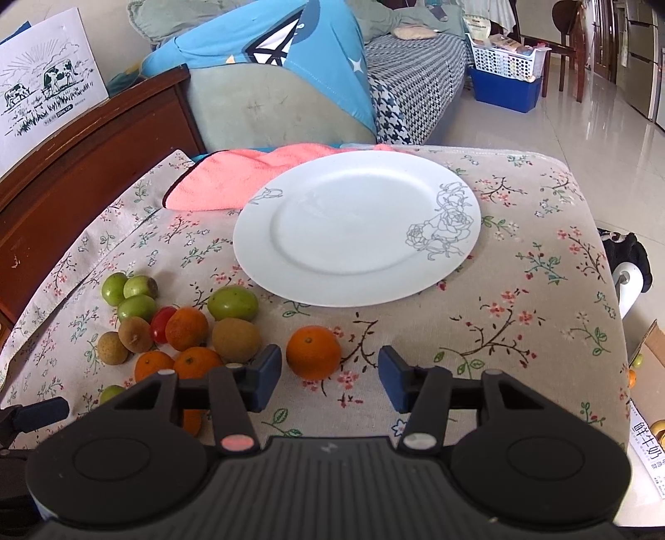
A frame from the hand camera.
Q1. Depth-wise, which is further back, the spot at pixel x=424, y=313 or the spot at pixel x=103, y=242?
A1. the spot at pixel x=103, y=242

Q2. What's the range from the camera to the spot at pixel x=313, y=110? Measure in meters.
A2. 0.390 meters

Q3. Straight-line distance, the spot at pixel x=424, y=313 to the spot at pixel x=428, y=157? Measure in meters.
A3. 0.225 meters

